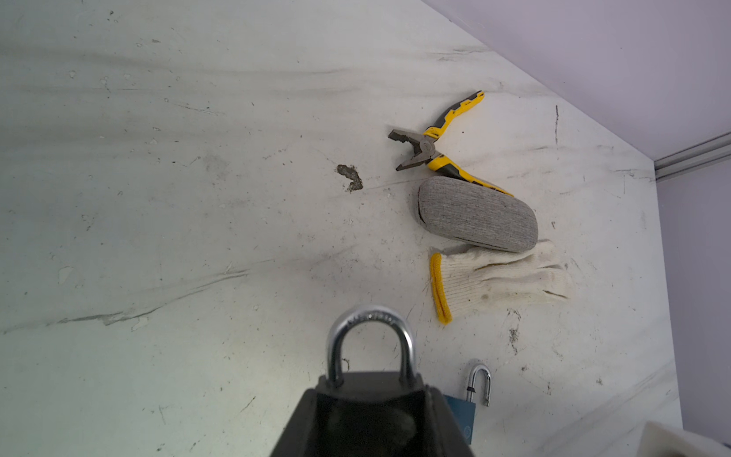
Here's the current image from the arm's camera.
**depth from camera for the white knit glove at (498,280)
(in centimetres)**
33.1

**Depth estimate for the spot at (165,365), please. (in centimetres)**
21.4

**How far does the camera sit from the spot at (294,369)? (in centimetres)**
24.4

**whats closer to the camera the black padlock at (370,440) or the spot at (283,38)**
black padlock at (370,440)

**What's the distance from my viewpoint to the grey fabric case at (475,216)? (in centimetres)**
31.0

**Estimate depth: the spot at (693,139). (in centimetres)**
53.1

